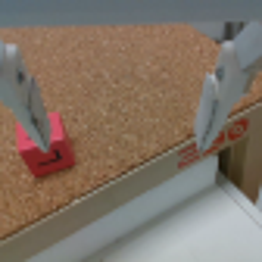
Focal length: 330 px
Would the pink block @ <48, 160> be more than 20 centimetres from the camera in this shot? Yes
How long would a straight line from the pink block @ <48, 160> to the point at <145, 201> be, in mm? About 112 millimetres
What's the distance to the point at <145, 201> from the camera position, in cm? About 32.6 centimetres
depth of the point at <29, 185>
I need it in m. About 0.268 metres
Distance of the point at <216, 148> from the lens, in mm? About 312 millimetres
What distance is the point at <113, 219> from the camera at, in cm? About 31.9 centimetres
